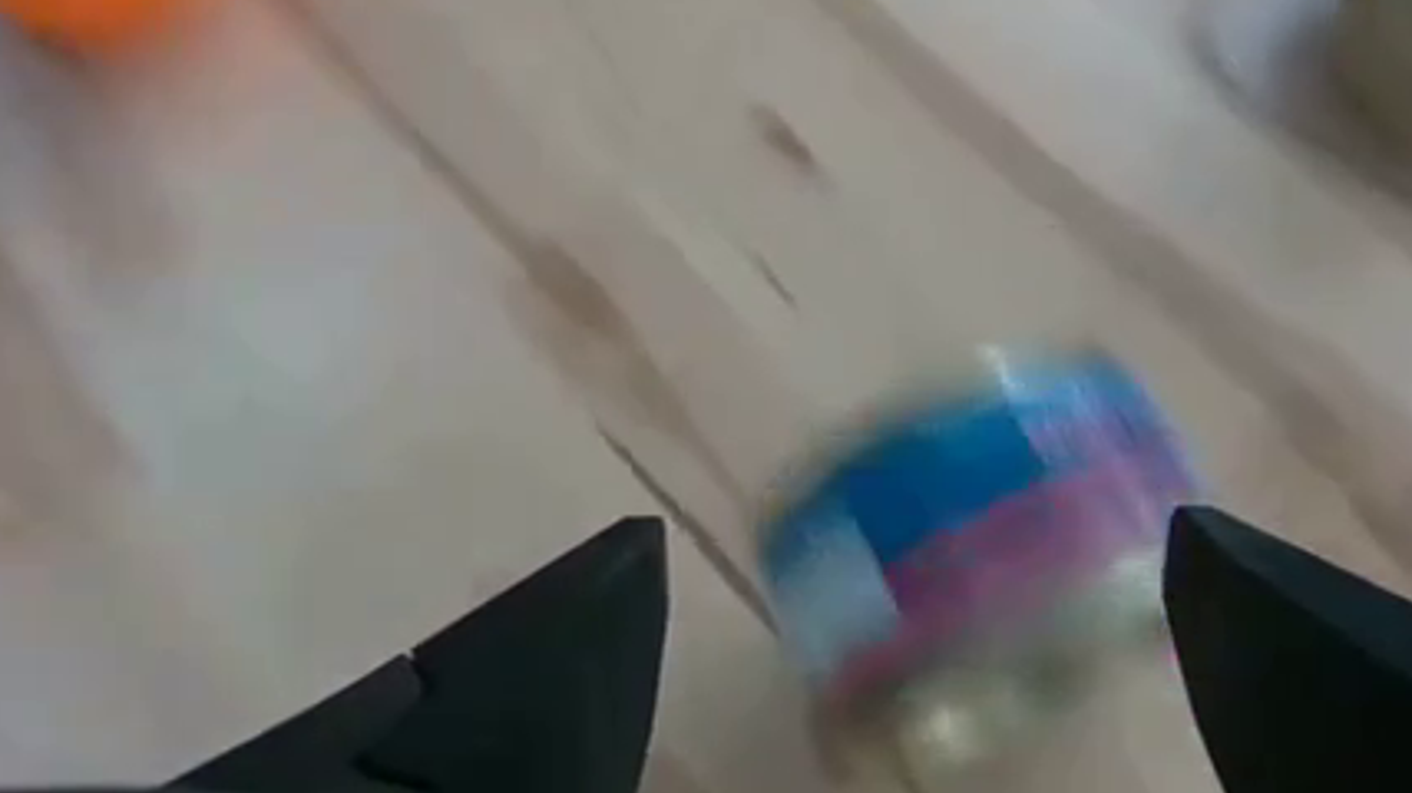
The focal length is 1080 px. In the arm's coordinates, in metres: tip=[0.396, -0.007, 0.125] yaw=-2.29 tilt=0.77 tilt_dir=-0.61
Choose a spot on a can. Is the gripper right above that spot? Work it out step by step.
Can: at (977, 546)
Where the gripper would land: (947, 651)
Offset right in the picture ≈ 0.005 m
Offset up in the picture ≈ 0.015 m
Picture right, in the arm's axes = (cos(yaw), sin(yaw)) = (cos(-2.29), sin(-2.29)) = (-0.659, -0.752)
Picture up, in the arm's axes = (-sin(yaw), cos(yaw)) = (0.752, -0.659)
Move = offset right · picture right + offset up · picture up = 0.005 · (-0.659, -0.752) + 0.015 · (0.752, -0.659) = (0.008, -0.014) m
New position = tip + move = (0.396, -0.007) + (0.008, -0.014) = (0.404, -0.021) m
Length of the move = √(0.008² + (-0.014)²) = 0.016 m
Lined up (within 0.02 m)? 0.016 < 0.02, so yes
